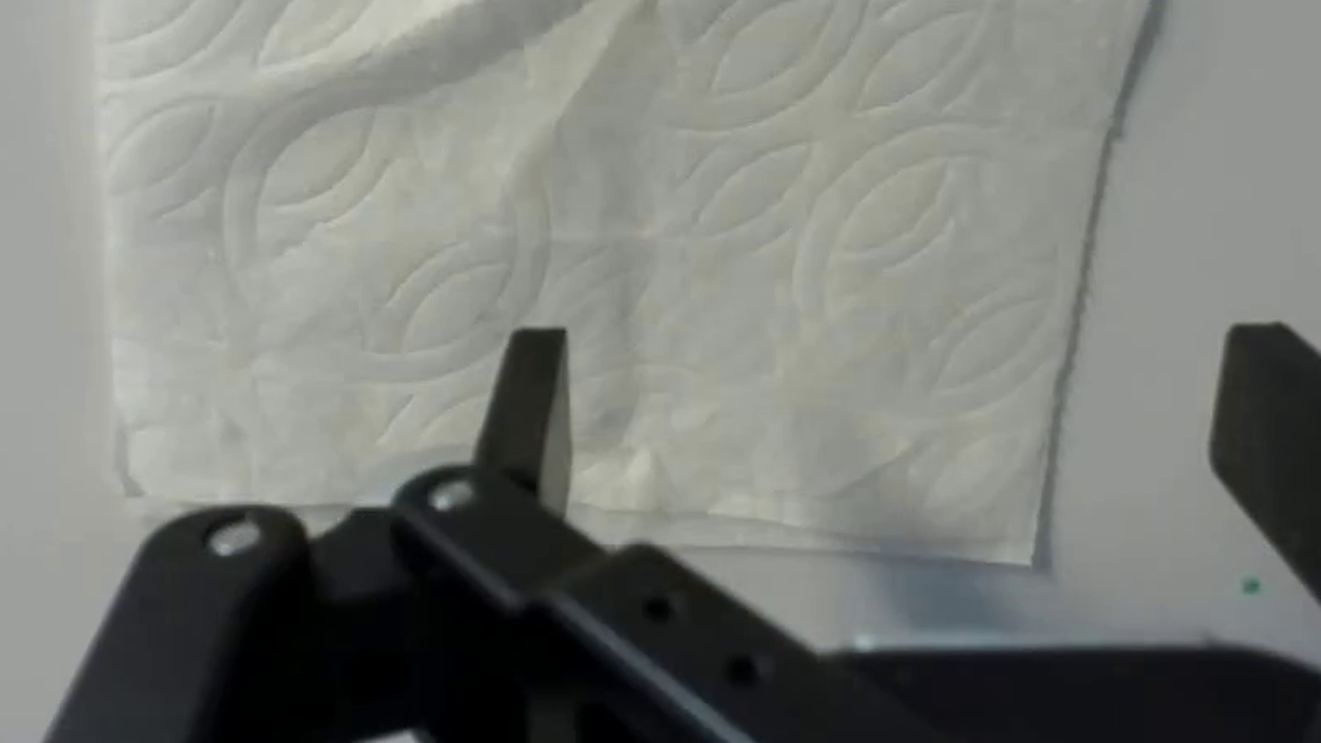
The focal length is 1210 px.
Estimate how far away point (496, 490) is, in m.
0.116
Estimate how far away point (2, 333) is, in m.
0.221
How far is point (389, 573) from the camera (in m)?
0.111
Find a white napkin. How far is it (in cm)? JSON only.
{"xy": [620, 62], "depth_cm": 21.3}
